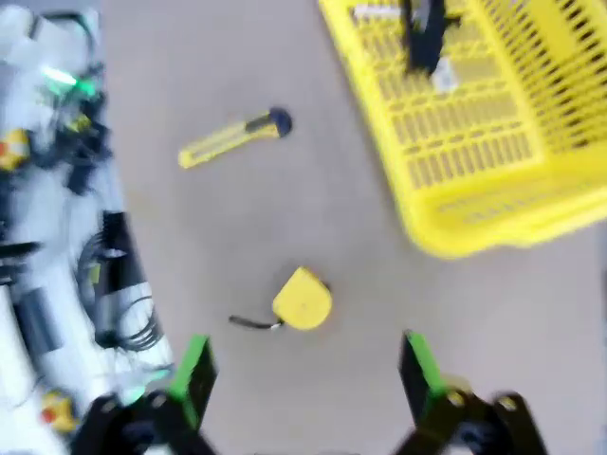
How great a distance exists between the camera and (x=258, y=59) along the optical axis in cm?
39.0

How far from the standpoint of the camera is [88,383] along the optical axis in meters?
0.623

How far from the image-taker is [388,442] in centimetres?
39.0

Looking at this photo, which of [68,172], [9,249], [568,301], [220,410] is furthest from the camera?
[68,172]

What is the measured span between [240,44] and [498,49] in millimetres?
330

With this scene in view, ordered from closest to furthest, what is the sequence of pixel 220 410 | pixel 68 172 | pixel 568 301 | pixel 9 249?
pixel 568 301
pixel 220 410
pixel 9 249
pixel 68 172

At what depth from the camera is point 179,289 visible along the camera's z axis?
0.420m

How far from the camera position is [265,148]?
1.294 feet

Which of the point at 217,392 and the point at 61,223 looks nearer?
the point at 217,392

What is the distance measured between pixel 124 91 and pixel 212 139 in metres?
0.179

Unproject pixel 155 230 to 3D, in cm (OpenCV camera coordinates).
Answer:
(-19.4, -0.9, 42.1)

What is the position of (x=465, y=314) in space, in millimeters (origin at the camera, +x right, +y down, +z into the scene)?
(189, 90, 369)

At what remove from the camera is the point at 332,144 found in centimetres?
38.3

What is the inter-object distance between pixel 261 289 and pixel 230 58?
29.5 cm

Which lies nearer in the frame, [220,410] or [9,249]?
[220,410]

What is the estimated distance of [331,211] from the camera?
1.269ft

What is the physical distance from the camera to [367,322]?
0.386 meters

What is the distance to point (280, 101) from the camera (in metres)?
0.389

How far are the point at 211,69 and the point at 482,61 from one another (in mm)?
342

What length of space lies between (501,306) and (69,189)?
772 millimetres

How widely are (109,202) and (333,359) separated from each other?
1.647ft

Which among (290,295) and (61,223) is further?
(61,223)

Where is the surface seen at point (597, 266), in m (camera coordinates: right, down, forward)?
(0.390, 0.039, 0.338)
